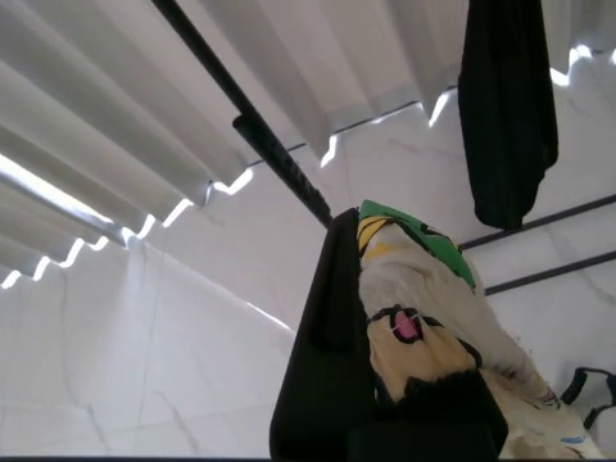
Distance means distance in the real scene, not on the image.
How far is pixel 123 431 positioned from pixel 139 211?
2.645 ft

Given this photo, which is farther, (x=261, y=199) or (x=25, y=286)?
(x=25, y=286)

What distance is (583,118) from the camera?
1.128 meters

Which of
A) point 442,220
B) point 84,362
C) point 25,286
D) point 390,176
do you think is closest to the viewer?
point 442,220

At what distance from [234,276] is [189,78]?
64.9cm

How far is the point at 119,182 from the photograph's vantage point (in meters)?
1.549

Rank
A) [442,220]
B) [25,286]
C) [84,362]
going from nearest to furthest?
[442,220], [84,362], [25,286]

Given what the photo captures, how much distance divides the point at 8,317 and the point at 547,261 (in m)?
2.125

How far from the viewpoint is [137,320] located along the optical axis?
152.4 centimetres

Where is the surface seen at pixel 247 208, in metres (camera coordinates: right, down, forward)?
(-0.223, -0.083, 1.558)

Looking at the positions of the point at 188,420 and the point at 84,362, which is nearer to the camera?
the point at 188,420

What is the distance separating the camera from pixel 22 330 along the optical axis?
1788 mm

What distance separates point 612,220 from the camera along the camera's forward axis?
0.971 metres

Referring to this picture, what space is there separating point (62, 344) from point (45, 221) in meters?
0.490

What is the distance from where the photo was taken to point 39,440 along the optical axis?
57.59 inches

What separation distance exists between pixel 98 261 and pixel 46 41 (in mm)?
934

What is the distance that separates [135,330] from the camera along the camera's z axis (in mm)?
1505

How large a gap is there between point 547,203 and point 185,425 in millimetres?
1196

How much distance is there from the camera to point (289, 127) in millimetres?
1464

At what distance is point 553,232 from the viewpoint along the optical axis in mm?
1023

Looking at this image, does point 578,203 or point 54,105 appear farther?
point 54,105

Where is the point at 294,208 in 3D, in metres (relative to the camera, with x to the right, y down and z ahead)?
(-0.044, -0.078, 1.455)

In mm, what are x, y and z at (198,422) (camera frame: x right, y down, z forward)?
(-318, 560, 1217)
